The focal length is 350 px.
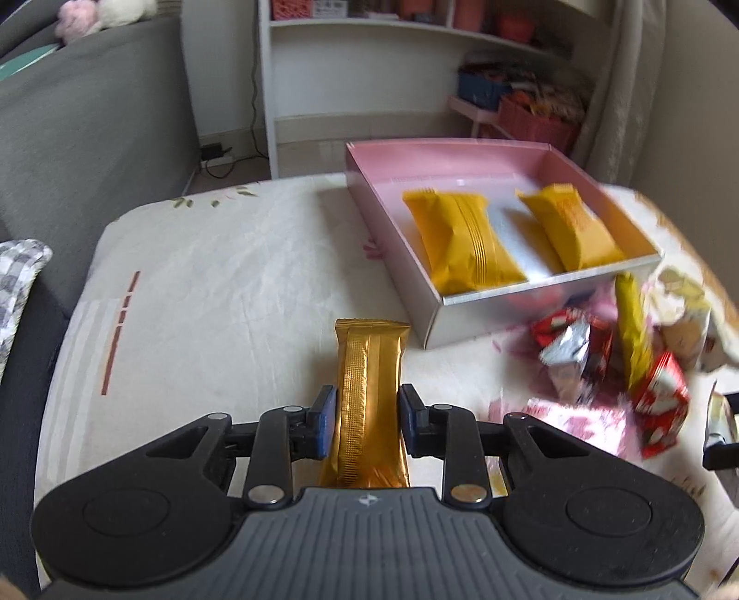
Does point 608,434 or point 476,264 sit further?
point 476,264

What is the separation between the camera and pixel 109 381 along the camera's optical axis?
0.176 metres

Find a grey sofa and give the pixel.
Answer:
(93, 139)

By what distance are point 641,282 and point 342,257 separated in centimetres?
27.3

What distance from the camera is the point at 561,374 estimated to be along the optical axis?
0.587ft

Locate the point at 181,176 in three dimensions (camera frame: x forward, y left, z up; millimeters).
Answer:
(720, 462, 345)

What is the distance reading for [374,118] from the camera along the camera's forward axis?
3.418ft

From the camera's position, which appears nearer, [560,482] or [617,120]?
[560,482]

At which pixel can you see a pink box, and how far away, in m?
(545, 305), 0.208 m

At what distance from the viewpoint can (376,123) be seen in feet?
3.470

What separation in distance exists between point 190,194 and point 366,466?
0.910 m

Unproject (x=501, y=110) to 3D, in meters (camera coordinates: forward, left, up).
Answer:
(0.861, -0.412, 0.627)

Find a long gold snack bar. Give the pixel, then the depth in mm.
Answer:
[370, 370], 152 mm

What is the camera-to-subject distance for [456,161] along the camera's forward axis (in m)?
0.323

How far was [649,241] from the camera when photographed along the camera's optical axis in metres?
0.237

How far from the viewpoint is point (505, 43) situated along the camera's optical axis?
0.715 meters

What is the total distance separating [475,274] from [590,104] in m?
0.859

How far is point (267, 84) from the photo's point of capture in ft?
1.838

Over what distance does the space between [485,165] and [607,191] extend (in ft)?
0.740

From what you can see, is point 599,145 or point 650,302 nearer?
point 650,302
